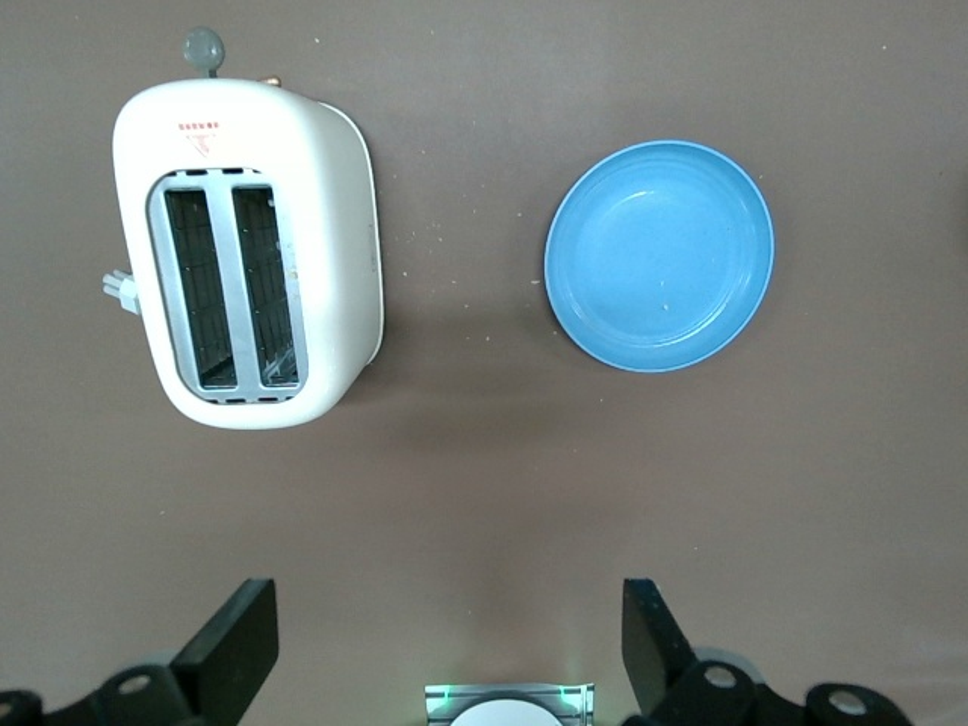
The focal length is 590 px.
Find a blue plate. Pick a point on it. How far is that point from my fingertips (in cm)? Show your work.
Where the fingertips would meet: at (452, 590), depth ≈ 16.4 cm
Blue plate: at (660, 241), depth ≈ 51.8 cm
Forward = object depth - fingertip depth = 51.8 - 16.4 = 35.4 cm
Right of the fingertips ≈ 16.2 cm
Down from the fingertips ≈ -17.6 cm
Straight-line distance = sqrt(forward^2 + right^2 + down^2) = sqrt(35.4^2 + 16.2^2 + (-17.6)^2) = 42.7 cm
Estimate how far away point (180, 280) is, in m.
0.376
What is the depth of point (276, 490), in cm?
59.5
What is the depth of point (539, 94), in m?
0.485
